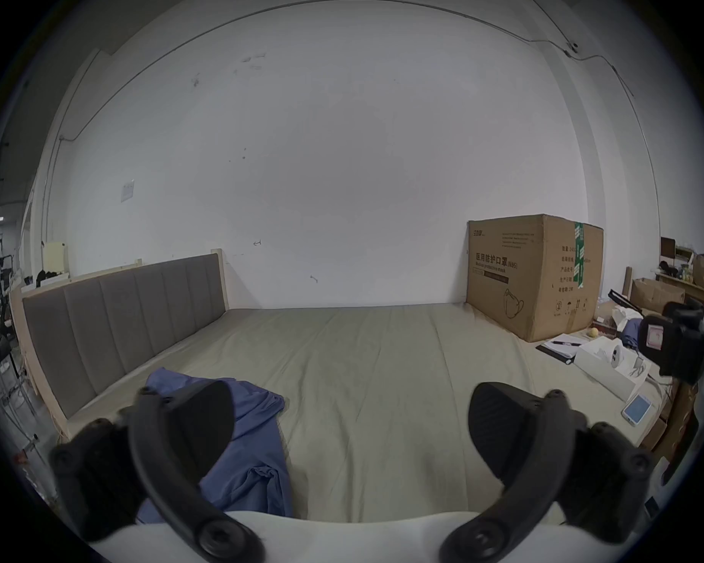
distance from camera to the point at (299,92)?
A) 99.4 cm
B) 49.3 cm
A
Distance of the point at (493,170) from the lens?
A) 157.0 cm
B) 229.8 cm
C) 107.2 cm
C
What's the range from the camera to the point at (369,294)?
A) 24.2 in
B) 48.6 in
B
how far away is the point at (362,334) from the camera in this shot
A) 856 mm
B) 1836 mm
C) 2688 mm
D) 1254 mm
A
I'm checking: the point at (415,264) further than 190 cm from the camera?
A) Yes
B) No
B
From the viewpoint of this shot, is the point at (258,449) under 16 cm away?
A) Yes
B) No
B
